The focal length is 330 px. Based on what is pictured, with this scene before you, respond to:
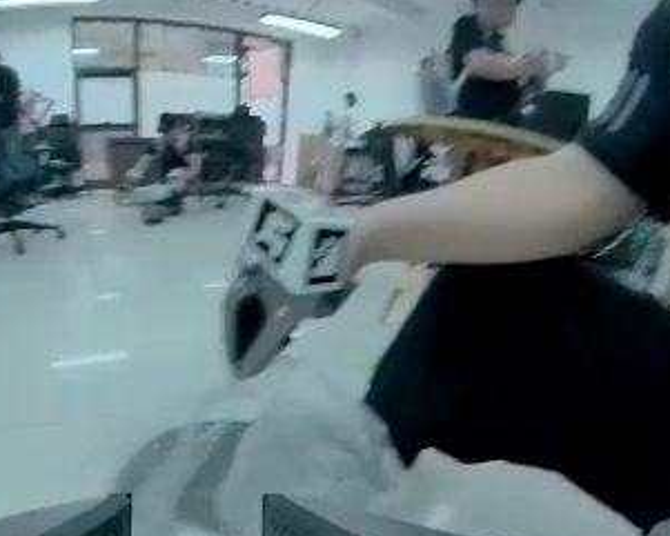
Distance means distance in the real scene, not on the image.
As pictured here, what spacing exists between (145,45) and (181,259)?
3591mm

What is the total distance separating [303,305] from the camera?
0.317 meters

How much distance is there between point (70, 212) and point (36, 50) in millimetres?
2377

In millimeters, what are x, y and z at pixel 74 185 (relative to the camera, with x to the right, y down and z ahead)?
(-3006, -1182, 3287)

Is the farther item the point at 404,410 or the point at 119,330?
the point at 119,330

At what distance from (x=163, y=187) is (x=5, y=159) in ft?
4.476

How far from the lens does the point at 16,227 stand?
1473 mm

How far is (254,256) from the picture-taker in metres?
0.310

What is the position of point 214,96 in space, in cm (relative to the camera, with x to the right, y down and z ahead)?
(-141.1, -234.3, 421.2)

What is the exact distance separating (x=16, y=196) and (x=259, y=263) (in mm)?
2057

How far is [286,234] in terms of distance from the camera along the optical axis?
28.7cm

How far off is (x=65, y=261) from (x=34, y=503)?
4.824 feet

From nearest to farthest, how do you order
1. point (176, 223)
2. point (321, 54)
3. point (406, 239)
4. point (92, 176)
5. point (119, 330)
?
point (406, 239)
point (119, 330)
point (176, 223)
point (92, 176)
point (321, 54)

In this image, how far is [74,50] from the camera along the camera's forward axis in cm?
298.1

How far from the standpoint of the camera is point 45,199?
2859 millimetres

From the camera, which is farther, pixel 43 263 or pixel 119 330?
pixel 43 263

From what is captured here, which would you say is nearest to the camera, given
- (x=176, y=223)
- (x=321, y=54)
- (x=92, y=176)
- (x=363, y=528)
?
(x=363, y=528)

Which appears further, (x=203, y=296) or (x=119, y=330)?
(x=203, y=296)

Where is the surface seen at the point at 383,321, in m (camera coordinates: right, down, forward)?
(0.203, 0.213, 1.440)

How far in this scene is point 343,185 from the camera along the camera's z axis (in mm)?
4814

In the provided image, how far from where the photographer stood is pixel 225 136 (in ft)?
12.065

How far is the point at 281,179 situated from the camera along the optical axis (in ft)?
16.260

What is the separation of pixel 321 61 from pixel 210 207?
9.807 feet
